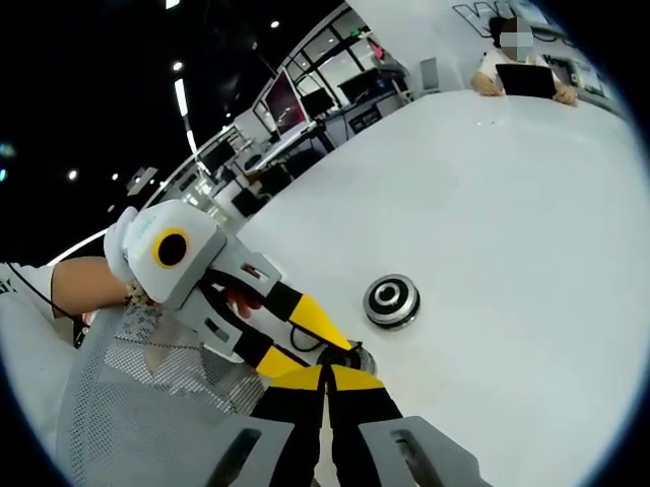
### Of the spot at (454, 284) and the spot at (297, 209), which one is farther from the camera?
the spot at (297, 209)

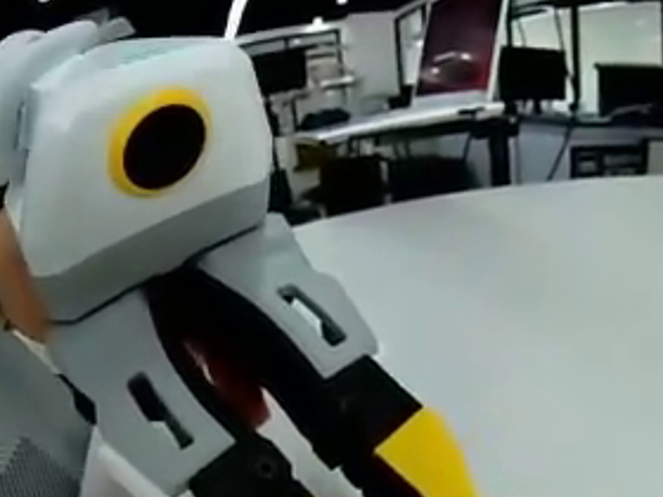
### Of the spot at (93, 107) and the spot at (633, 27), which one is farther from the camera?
the spot at (633, 27)

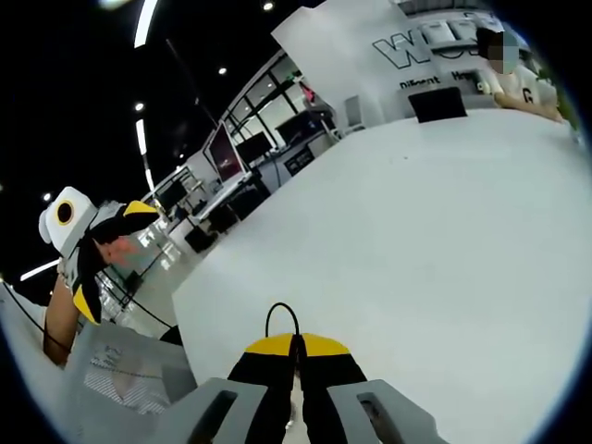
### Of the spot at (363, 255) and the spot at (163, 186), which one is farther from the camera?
the spot at (163, 186)

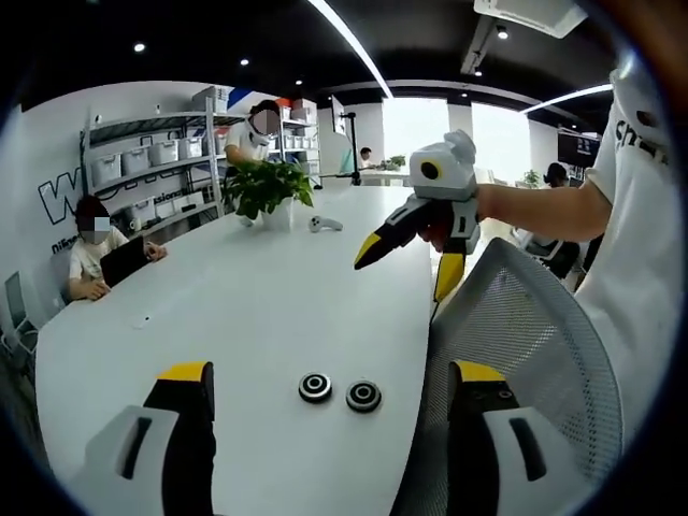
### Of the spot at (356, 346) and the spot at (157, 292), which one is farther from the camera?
the spot at (157, 292)

